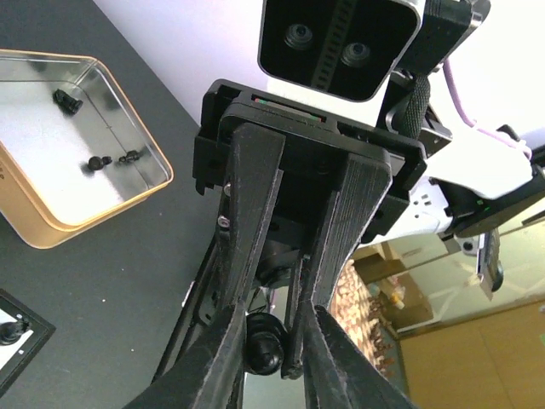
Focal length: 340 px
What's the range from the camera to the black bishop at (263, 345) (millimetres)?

95

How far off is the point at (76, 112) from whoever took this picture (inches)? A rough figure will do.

17

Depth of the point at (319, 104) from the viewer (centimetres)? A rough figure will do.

16

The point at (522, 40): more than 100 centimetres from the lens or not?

no

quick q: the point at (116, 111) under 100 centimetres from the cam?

yes

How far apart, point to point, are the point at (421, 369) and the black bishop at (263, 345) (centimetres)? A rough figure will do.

361

